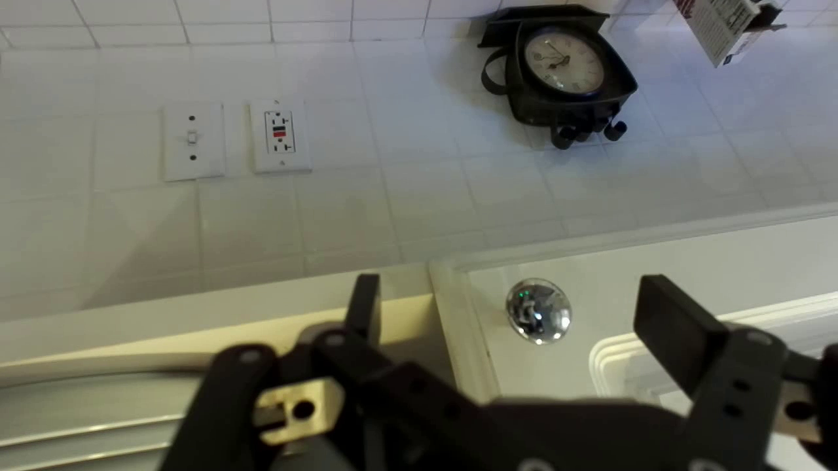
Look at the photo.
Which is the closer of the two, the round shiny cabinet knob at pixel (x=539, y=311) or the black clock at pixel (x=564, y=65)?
round shiny cabinet knob
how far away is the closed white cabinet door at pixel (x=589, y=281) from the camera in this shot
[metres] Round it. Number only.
0.24
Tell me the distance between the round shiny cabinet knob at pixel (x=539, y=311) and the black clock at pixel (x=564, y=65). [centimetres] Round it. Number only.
58
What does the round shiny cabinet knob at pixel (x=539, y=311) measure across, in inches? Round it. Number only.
1
